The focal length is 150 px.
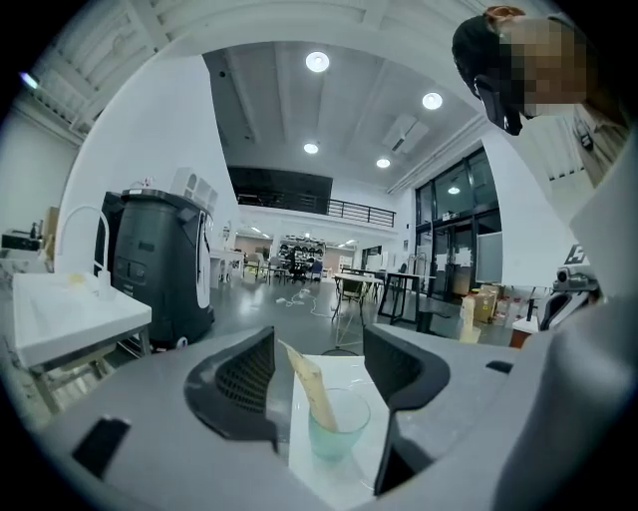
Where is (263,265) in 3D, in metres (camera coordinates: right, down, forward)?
(-2.024, 0.451, 5.212)

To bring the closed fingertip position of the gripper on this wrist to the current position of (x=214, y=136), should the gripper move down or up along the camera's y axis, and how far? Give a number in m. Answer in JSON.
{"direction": "up", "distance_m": 2.437}

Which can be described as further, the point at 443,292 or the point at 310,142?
the point at 310,142

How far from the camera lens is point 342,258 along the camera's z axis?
8831 millimetres

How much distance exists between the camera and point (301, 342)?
130.9 cm

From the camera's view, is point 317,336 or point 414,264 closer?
point 317,336

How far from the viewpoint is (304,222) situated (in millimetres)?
6452

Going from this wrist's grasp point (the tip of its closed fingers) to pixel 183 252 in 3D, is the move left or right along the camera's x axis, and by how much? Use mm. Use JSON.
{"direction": "left", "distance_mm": 908}

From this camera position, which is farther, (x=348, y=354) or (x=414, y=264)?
(x=414, y=264)

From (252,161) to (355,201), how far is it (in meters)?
5.315

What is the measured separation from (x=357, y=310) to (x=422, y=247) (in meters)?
4.692

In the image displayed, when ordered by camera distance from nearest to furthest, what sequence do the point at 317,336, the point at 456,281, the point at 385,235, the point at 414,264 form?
1. the point at 317,336
2. the point at 456,281
3. the point at 414,264
4. the point at 385,235

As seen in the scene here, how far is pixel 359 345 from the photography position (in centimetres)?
133.5

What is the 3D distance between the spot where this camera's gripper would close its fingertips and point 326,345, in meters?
1.459

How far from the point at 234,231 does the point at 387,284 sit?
172.83 inches

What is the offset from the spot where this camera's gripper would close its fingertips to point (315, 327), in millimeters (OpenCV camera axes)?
(-62, 841, 1590)

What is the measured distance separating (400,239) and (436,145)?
4.179 m

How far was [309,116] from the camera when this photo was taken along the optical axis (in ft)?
15.253

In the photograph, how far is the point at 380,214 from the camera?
6931 millimetres

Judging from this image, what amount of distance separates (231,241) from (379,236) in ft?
19.795

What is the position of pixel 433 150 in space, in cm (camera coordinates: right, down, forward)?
(406.5, -371.8, 402.9)

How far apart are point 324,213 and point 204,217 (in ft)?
20.694

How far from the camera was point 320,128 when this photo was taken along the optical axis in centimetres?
508.1

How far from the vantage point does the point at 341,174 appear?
6765mm

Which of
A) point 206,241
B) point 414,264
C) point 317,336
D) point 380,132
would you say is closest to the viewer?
point 206,241

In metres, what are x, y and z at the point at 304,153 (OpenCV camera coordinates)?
(-0.726, -4.698, 6.288)

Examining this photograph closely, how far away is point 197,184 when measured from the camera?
2016 mm
